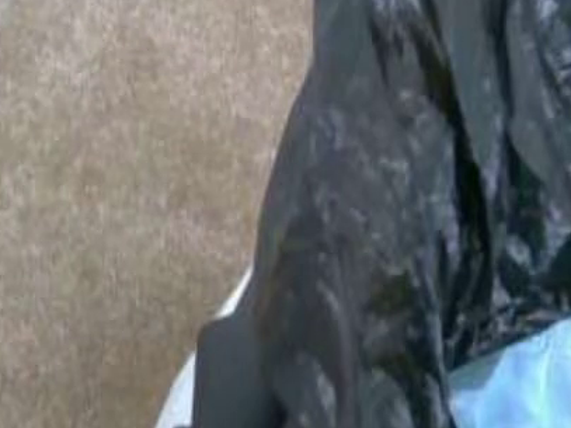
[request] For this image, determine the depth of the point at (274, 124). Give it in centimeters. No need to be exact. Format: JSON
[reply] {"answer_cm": 51}
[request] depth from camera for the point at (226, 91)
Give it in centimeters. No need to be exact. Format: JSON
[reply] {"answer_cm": 51}
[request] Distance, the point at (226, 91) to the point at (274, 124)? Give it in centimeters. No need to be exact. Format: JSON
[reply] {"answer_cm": 4}
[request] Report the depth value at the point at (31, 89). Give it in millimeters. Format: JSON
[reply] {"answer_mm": 466}
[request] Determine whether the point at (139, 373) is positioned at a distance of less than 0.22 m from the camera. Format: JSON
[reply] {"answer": false}
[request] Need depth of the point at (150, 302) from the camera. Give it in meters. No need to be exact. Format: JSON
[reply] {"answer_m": 0.42}
